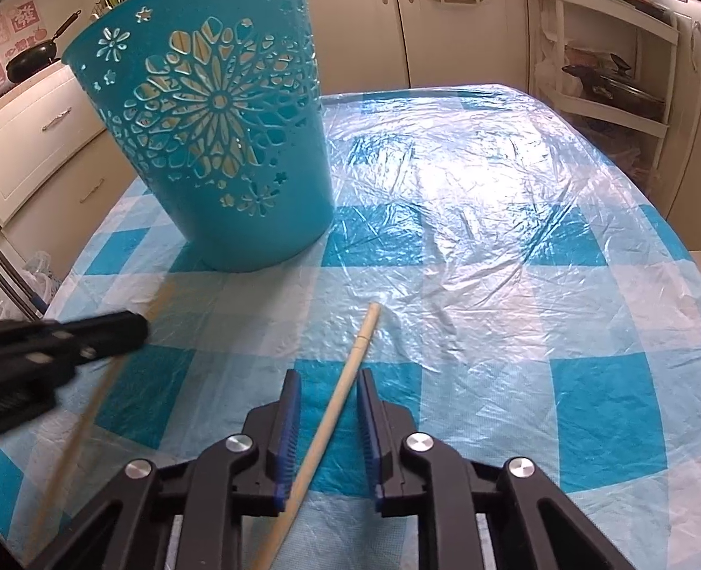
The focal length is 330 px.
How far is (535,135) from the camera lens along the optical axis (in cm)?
24.6

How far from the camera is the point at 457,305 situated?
0.485ft

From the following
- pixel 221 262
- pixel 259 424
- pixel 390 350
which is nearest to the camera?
pixel 259 424

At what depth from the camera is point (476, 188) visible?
20.6 centimetres

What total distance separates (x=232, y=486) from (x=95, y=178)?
1.362 meters

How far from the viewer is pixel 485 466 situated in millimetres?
72

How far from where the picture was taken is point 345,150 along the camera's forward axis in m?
0.266

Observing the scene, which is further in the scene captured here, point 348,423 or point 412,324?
point 412,324

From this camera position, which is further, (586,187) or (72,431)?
(586,187)

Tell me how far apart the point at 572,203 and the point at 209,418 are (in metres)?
0.245

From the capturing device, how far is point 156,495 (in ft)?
0.182

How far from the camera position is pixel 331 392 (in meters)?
0.130

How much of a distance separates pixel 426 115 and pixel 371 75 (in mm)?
741

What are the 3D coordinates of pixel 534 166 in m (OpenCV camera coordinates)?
(0.142, -0.091, 0.214)

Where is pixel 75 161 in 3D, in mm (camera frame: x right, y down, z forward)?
(-977, -465, 822)

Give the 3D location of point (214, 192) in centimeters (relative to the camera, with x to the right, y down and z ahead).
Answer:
(-6.3, -4.4, 14.2)

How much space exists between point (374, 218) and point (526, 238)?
9.2 cm

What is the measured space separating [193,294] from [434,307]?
13.6 centimetres

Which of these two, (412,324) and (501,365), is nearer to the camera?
(501,365)

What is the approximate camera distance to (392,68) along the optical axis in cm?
83.3

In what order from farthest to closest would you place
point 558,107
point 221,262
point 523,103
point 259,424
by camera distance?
point 558,107, point 523,103, point 221,262, point 259,424

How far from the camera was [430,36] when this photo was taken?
28.31 inches

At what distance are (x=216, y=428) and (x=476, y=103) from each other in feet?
1.206
